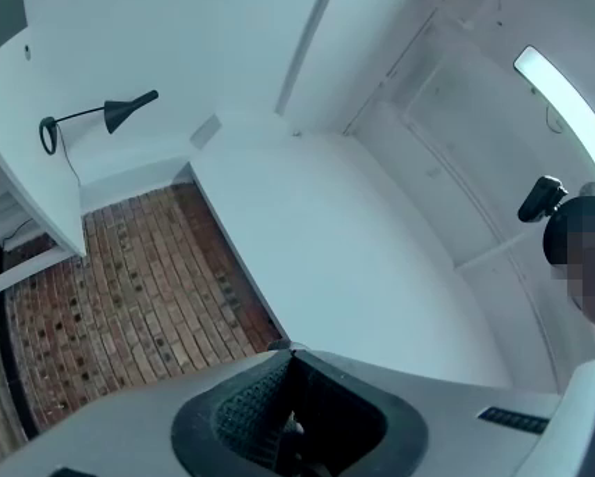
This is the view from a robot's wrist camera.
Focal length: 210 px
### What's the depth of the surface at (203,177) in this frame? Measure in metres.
Approx. 1.074 m

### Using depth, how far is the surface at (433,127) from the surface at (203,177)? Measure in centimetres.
Approx. 175.0 cm

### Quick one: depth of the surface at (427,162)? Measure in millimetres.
Approx. 1515 mm

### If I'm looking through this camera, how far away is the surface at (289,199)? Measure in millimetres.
Approx. 1216 mm

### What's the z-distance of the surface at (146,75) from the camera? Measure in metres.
Approx. 0.679 m

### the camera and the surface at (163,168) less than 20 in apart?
No

